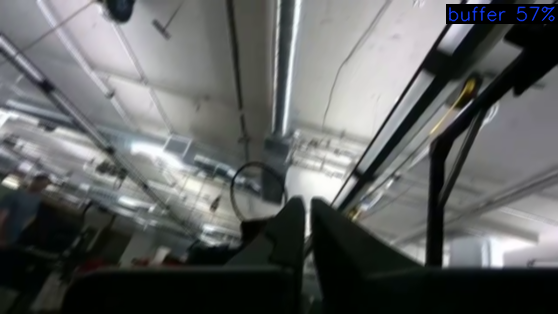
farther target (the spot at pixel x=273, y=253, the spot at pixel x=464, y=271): The spot at pixel x=273, y=253.
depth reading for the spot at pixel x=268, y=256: 62 millimetres.
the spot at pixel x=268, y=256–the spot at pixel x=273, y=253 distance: 2 millimetres.
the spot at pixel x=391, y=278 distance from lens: 43 millimetres.
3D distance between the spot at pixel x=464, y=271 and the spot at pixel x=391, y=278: 11 millimetres.
